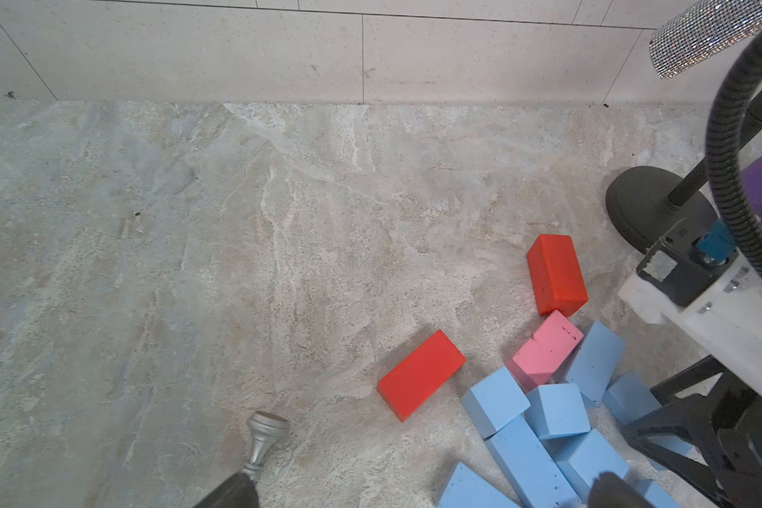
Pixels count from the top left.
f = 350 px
Q1. After a horizontal flip of the picture, which one should I tell a viewer is the rightmost, the red block at (412,382) or the pink brick at (544,352)?
(A) the red block
(B) the pink brick
A1. A

Q2. Would sliding the pink brick at (544,352) a little rightward in the image bring it nearer to the red block at (412,382)?
(A) yes
(B) no
A2. B

